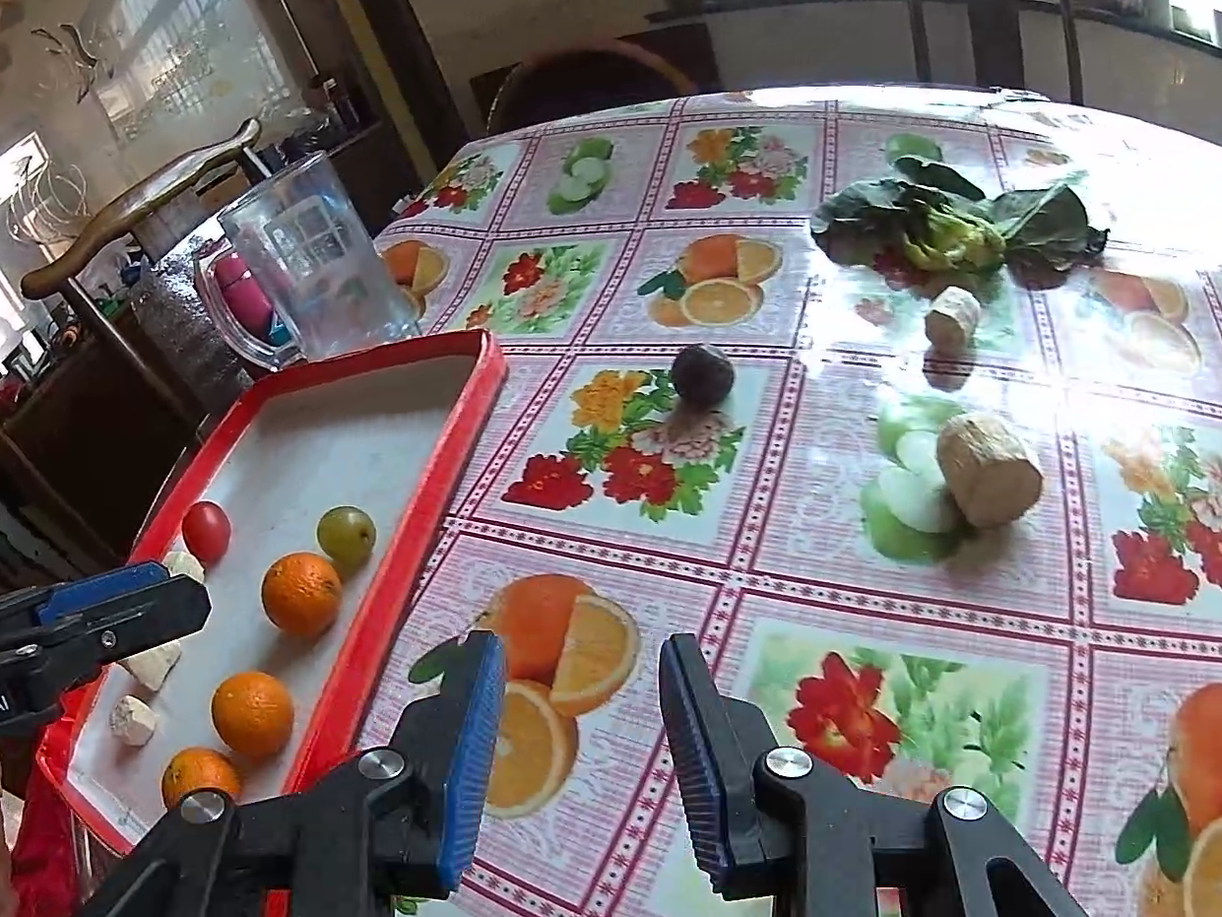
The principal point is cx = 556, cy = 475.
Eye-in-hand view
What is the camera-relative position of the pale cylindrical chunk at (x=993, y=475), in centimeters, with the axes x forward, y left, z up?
(16.2, -13.6, 0.6)
